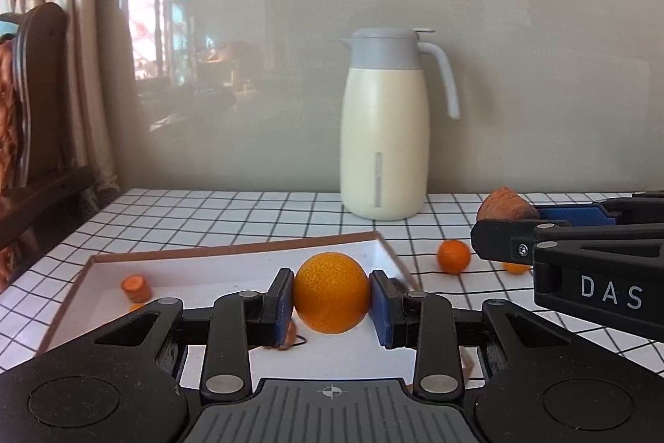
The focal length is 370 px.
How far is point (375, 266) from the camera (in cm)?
41.0
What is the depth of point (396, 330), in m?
0.101
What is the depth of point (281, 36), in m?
0.595
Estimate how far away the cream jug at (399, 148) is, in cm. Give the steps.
Physical size ≈ 27.5 cm
Edge pixels: (399, 220), (400, 27)
Size in the image = √((400 − 399)² + (220 − 27)²) = 193 px
Depth = focal length × physical size / size in the image = 370 × 27.5 / 193 = 52.7 cm
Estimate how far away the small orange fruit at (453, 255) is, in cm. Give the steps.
Physical size ≈ 4.1 cm
Edge pixels: (453, 239), (453, 275)
Size in the image = 275 − 239 = 36 px
Depth = focal length × physical size / size in the image = 370 × 4.1 / 36 = 42.1 cm
